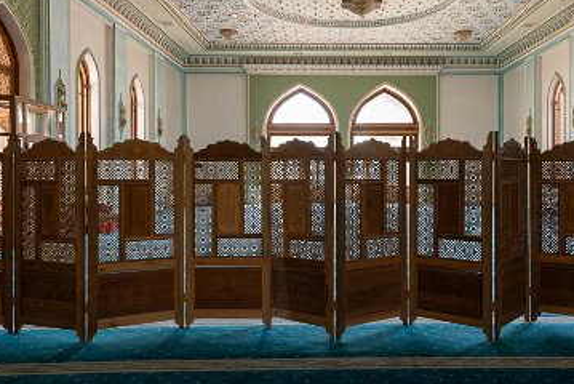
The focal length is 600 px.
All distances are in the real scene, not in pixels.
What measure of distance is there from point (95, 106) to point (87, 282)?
21.0 ft

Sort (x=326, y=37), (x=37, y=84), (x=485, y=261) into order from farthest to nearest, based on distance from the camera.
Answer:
1. (x=326, y=37)
2. (x=37, y=84)
3. (x=485, y=261)

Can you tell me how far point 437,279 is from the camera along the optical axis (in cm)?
391

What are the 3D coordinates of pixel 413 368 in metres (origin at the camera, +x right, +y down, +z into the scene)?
(0.69, 0.95, 3.25)

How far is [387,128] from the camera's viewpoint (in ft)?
48.5

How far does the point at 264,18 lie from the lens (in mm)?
11309

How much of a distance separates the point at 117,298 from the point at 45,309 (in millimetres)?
449

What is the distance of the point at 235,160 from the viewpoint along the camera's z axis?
400 centimetres

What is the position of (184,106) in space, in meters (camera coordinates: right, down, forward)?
(-2.39, -2.08, 14.56)

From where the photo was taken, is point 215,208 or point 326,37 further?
point 326,37

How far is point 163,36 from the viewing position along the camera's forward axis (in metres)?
12.4

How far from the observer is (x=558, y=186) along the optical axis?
3.83 m

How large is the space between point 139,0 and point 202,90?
4742 mm

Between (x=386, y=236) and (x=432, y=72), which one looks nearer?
(x=386, y=236)

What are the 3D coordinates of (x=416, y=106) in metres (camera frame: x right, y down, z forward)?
(3.24, -2.14, 14.48)

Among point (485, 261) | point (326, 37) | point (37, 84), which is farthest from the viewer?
point (326, 37)

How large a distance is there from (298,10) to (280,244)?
7.76 metres

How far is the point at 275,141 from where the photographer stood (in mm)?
15436

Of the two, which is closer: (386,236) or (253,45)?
(386,236)

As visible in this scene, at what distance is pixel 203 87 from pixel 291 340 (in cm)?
1152

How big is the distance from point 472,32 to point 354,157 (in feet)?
31.4

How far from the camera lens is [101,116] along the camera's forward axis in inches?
389

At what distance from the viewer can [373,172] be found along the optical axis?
388 cm
